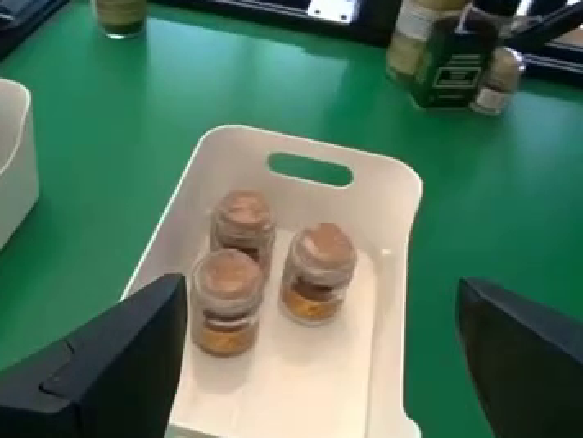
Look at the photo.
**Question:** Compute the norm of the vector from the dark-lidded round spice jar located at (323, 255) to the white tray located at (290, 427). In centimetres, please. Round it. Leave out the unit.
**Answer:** 10

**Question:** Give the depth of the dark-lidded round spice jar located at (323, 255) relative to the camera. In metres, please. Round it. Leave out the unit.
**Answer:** 0.30

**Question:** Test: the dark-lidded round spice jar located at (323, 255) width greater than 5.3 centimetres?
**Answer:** no

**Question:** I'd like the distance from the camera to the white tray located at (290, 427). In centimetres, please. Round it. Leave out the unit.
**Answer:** 29

